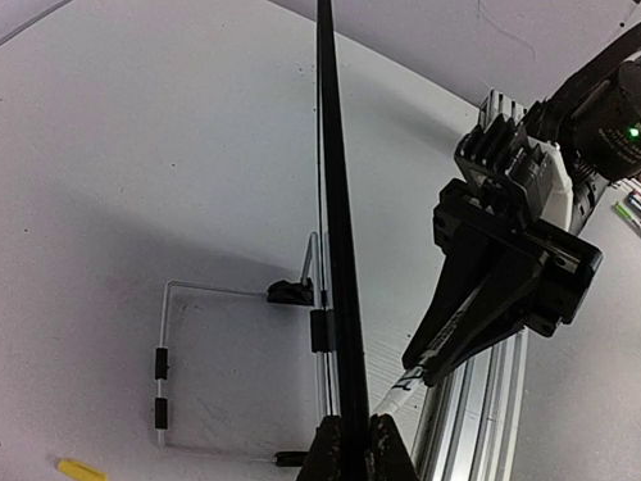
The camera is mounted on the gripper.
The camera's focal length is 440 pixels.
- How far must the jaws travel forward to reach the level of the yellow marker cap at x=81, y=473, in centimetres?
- Approx. 7.1 centimetres
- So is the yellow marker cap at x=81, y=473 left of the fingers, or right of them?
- Left
